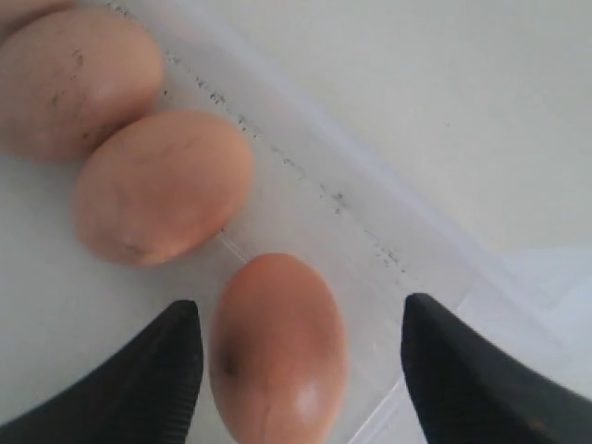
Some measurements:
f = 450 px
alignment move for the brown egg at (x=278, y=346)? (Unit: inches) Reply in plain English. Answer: I'd say 0.2 in left and 0.2 in down.
